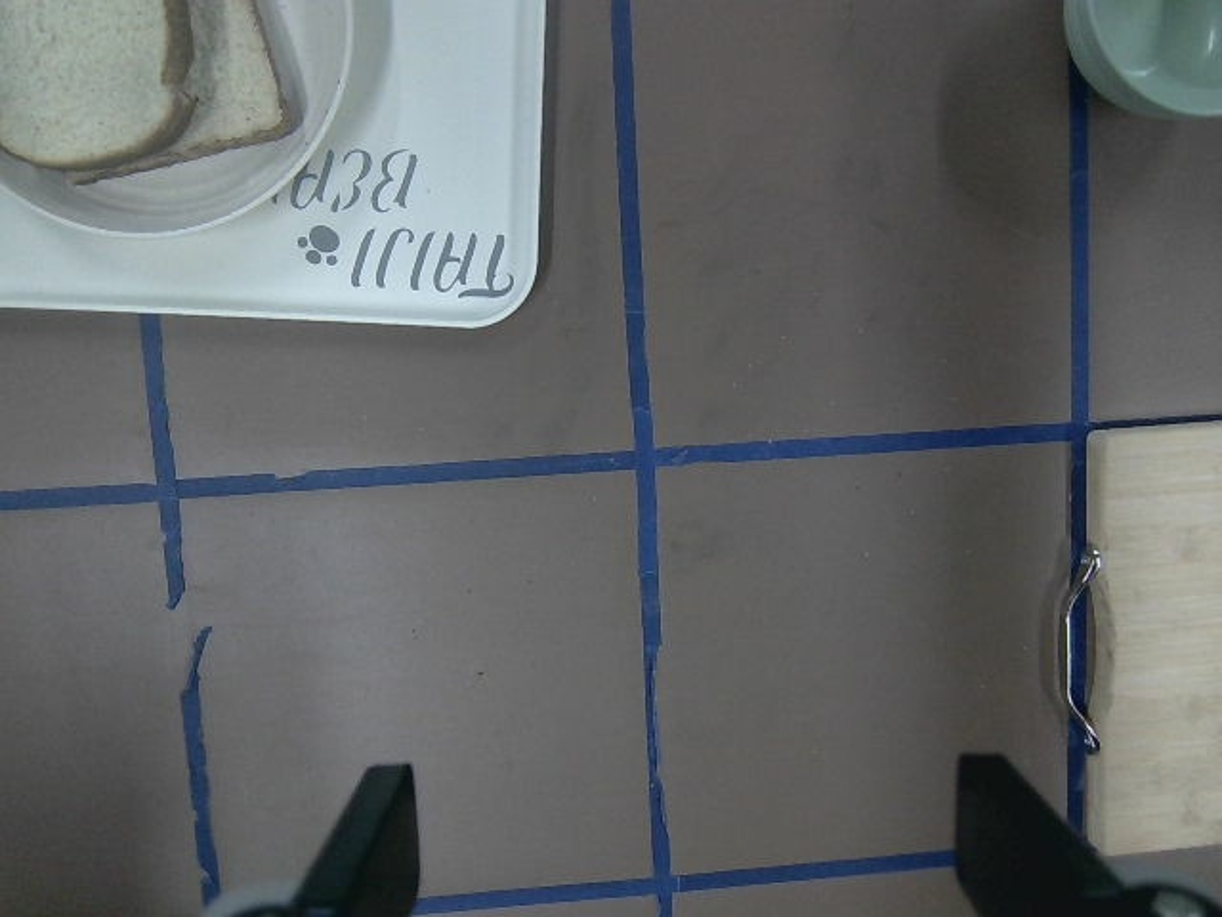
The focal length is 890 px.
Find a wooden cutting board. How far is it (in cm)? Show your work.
Position in the image: (1156, 476)
Opposite edges: (1154, 428), (1154, 849)
Size in pixels = 849 - 428 = 421 px
Real size ≈ 23.5 cm
Distance = focal length * real size / size in pixels = 890 * 23.5 / 421 = 49.7 cm
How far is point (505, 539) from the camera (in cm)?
46.2
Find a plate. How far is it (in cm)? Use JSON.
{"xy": [205, 191], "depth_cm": 43.5}
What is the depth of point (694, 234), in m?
0.450
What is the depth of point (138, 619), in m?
0.452
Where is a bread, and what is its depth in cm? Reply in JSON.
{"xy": [96, 96], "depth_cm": 41.1}
